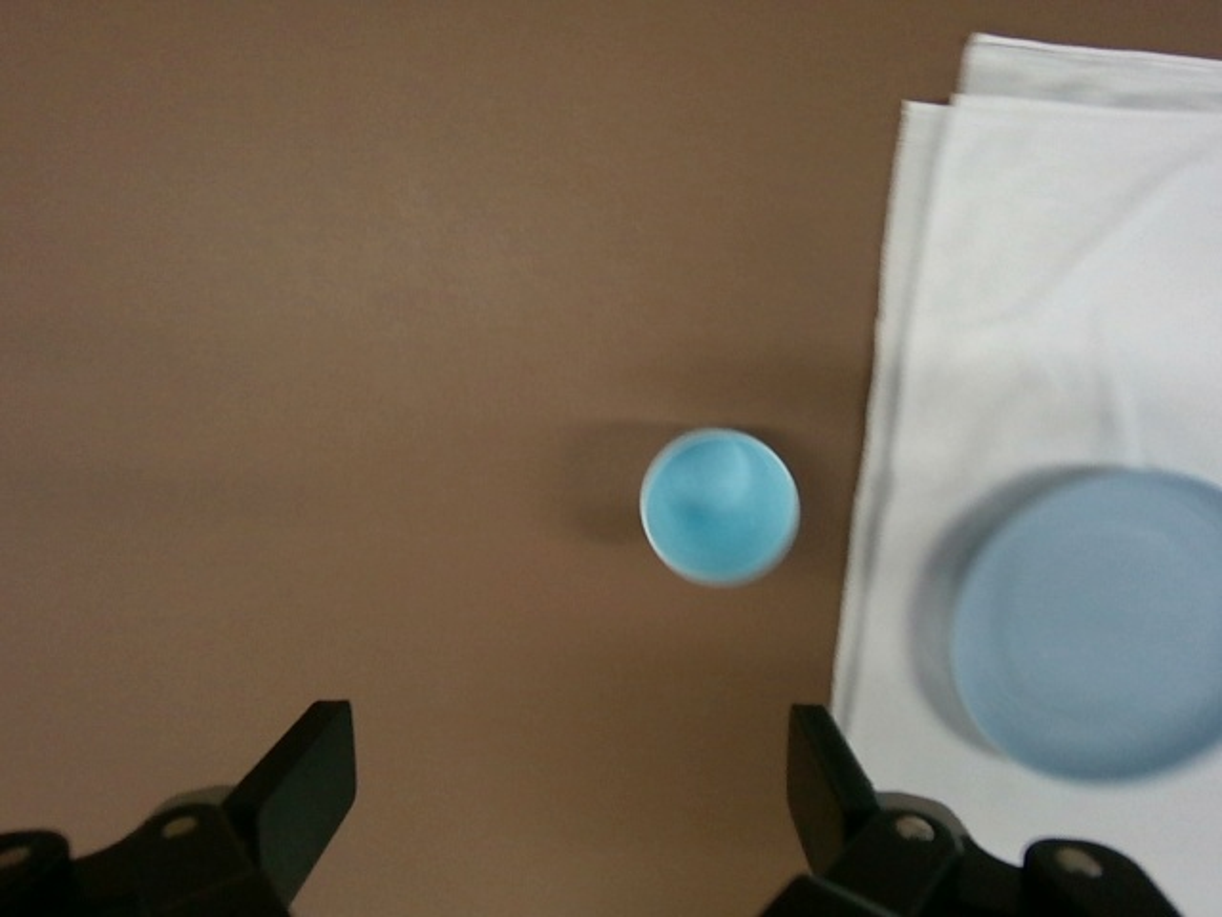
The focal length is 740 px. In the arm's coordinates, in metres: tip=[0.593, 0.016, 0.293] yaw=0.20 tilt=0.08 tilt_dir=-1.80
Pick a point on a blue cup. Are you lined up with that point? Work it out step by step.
Blue cup: pixel (718, 505)
Spot straight below the gripper: (616, 492)
Error right in the image ≈ 0.060 m
Error up in the image ≈ -0.003 m
Image right, in the arm's axes = (cos(yaw), sin(yaw)) = (cos(0.20), sin(0.20)) = (0.980, 0.199)
Image up, in the arm's axes = (-sin(yaw), cos(yaw)) = (-0.199, 0.980)
Move = error right * image right + error up * image up = 0.060 * (0.980, 0.199) + (-0.003) * (-0.199, 0.980) = (0.059, 0.009) m
New position = tip + move = (0.593, 0.016) + (0.059, 0.009) = (0.652, 0.025) m
Length of the move = sqrt(0.059^2 + 0.009^2) = 0.060 m
Lined up (within 0.02 m)? 0.060 >= 0.02, so no
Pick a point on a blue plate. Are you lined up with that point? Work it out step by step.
Blue plate: pixel (1089, 621)
Spot straight below the gripper: (616, 492)
Error right in the image ≈ 0.288 m
Error up in the image ≈ -0.084 m
Image right, in the arm's axes = (cos(yaw), sin(yaw)) = (cos(0.20), sin(0.20)) = (0.980, 0.199)
Image up, in the arm's axes = (-sin(yaw), cos(yaw)) = (-0.199, 0.980)
Move = error right * image right + error up * image up = 0.288 * (0.980, 0.199) + (-0.084) * (-0.199, 0.980) = (0.299, -0.025) m
New position = tip + move = (0.593, 0.016) + (0.299, -0.025) = (0.892, -0.009) m
Length of the move = sqrt(0.299^2 + (-0.025)^2) = 0.300 m
Lined up (within 0.02 m)? 0.300 >= 0.02, so no
